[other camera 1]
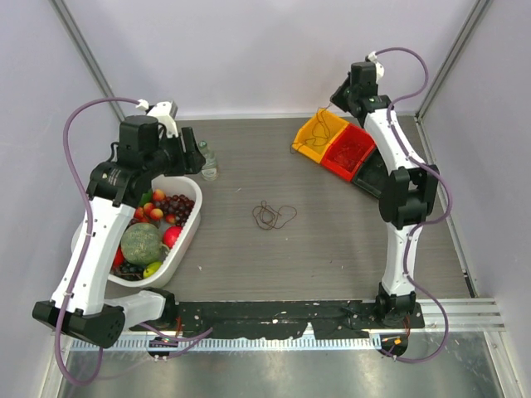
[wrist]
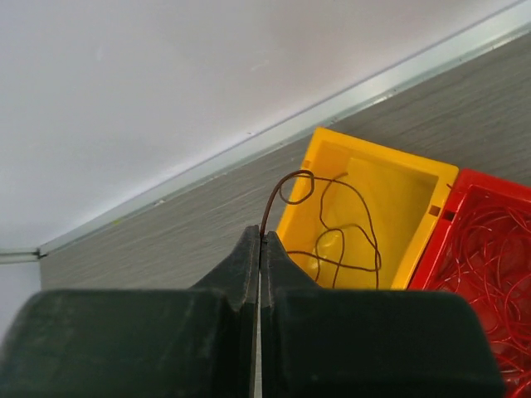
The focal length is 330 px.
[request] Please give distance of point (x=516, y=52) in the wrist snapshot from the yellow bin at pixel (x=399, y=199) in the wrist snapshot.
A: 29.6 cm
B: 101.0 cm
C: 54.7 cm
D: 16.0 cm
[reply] D
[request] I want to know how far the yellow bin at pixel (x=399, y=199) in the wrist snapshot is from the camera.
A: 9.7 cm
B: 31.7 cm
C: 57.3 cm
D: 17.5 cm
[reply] B
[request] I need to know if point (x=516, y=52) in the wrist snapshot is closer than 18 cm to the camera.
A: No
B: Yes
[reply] A
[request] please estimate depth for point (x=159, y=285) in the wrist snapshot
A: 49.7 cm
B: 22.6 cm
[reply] A
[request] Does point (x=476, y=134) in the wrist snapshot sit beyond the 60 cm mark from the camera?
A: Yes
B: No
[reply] B
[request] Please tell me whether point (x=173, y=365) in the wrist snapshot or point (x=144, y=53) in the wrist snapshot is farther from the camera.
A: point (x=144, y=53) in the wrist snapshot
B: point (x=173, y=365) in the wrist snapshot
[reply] A
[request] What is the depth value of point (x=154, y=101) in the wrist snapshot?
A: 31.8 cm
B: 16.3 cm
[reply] A
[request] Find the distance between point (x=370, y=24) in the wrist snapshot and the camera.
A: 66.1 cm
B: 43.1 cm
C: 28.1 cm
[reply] C
